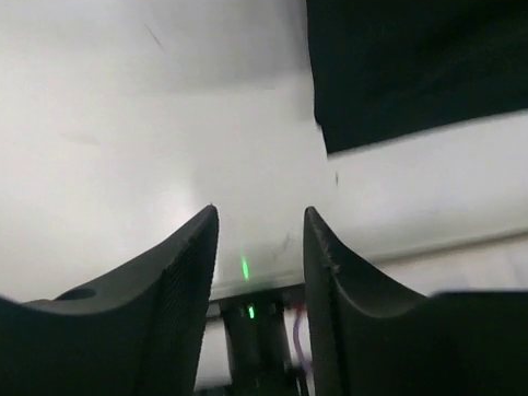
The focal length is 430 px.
Give the horizontal offset in the image from the fingertips to the fabric near (458, 9). Tell me briefly.

From here, 7.5 centimetres right.

how far forward must the claw go to be level with the fabric near (458, 9)
Tell me briefly.

Approximately 6.7 centimetres.

